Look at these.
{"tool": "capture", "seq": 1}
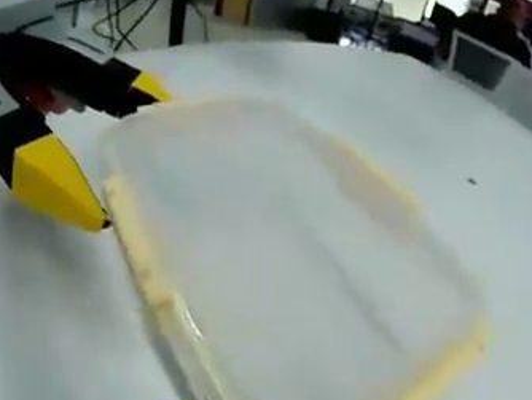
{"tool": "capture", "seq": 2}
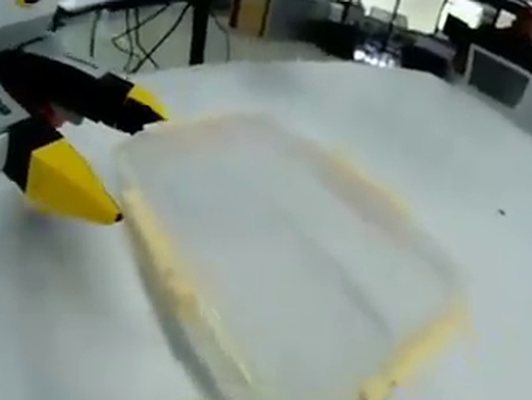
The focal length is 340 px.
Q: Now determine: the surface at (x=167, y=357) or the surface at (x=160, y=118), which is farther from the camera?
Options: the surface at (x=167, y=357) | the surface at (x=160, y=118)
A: the surface at (x=160, y=118)
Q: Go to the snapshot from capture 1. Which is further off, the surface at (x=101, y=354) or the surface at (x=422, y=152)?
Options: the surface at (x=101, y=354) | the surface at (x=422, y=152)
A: the surface at (x=422, y=152)
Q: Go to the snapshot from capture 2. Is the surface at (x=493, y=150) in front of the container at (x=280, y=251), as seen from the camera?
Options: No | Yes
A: No
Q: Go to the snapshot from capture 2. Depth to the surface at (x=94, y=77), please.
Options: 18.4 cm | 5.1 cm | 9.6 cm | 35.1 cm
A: 18.4 cm
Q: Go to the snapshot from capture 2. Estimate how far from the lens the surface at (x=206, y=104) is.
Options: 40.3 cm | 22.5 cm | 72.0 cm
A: 40.3 cm
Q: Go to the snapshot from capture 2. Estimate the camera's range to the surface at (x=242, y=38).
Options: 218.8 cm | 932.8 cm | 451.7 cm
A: 451.7 cm
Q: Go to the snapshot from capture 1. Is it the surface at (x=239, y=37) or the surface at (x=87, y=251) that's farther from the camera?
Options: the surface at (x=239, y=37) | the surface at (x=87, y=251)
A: the surface at (x=239, y=37)
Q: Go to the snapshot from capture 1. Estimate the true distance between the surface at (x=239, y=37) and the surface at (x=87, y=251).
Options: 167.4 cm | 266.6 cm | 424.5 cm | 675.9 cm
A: 424.5 cm
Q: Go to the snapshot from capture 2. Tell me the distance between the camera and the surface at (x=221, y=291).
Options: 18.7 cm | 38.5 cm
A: 18.7 cm
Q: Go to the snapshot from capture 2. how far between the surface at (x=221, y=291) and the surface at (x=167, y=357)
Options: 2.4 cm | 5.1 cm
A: 5.1 cm
